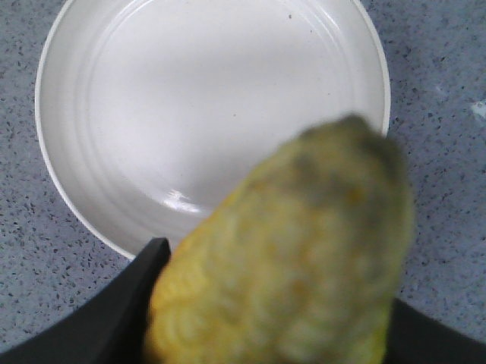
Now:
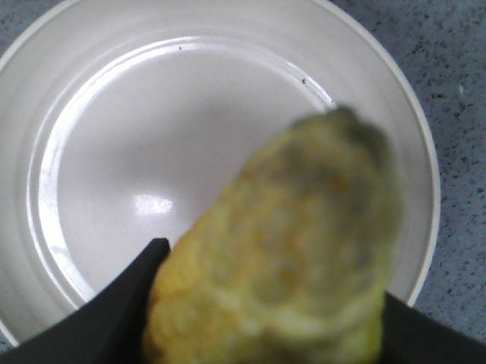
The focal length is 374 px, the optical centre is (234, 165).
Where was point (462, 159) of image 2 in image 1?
[413, 88]
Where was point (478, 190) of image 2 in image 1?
[428, 113]
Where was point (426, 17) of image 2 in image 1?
out of view
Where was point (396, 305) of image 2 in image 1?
on the gripper
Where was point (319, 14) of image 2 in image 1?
out of view
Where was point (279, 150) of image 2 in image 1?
moved
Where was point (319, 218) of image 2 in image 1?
moved
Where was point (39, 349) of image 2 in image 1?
on the gripper
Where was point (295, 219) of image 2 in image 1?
moved
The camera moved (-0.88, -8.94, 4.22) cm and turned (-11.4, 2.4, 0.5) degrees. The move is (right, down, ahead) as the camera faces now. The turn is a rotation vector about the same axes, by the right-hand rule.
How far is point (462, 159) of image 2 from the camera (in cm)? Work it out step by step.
Same point in image 1: (413, 88)
Lens distortion: small
Corrected for the turn = (413, 88) rotated by (11.4, -2.4, -0.5) degrees = (404, 7)
Parallax in y = 7 − 159 = -152 px
Pixels from centre = 7 − 165 = -158 px
Depth = (focal length × move down − pixels from centre × move ahead) / parallax = (374 × (-8.94) − (-158) × 4.22) / (-152) = (-3343.56 − (-666.76)) / (-152) = -2676.8 / (-152) = 17.6 cm
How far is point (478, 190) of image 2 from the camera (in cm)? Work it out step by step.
Same point in image 1: (428, 113)
Lens distortion: small
Corrected for the turn = (428, 113) rotated by (11.4, -2.4, -0.5) degrees = (417, 34)
Parallax in y = 34 − 190 = -156 px
Pixels from centre = 34 − 165 = -131 px
Depth = (focal length × move down − pixels from centre × move ahead) / parallax = (374 × (-8.94) − (-131) × 4.22) / (-156) = (-3343.56 − (-552.82)) / (-156) = -2790.74 / (-156) = 17.9 cm
